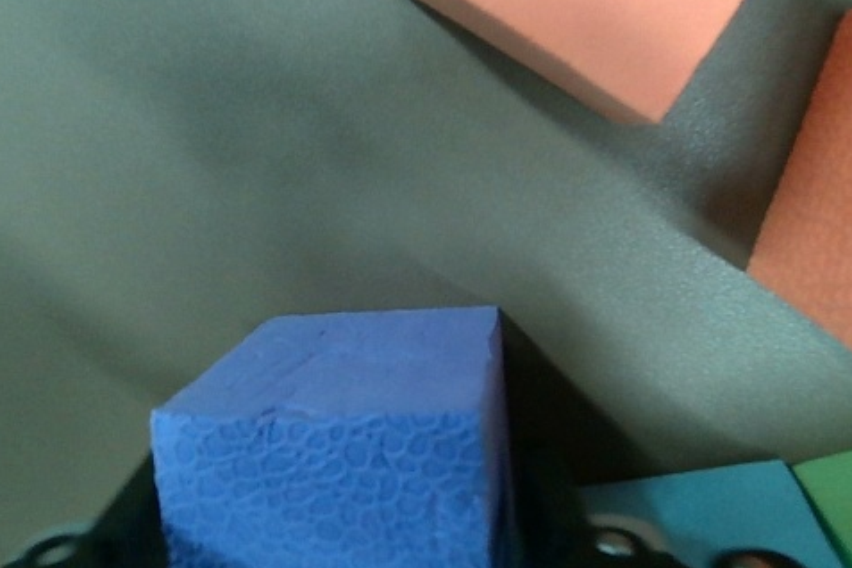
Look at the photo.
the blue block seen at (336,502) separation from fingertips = 51mm
